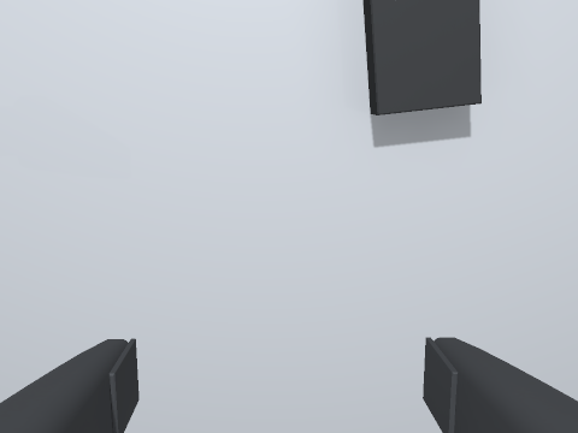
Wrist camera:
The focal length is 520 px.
Question: Tell me the distance from the viewpoint to point (554, 138). Roughly is fine. Tell me briefly.
Answer: 31 cm or so.

Question: I'm checking: point (554, 268) further than 20 cm from the camera?
Answer: Yes

Question: Of the two, point (403, 81) and point (260, 362), which is closest to the camera? Answer in a sentence.
Answer: Pretty sure it's point (403, 81).

Question: distance from point (71, 116) to point (554, 268)? Roughly is fine. Answer in a sentence.
Answer: I get 31 cm.

Question: the depth at point (71, 116)? Roughly is fine. Tell me briefly.
Answer: Looks like 30 cm.

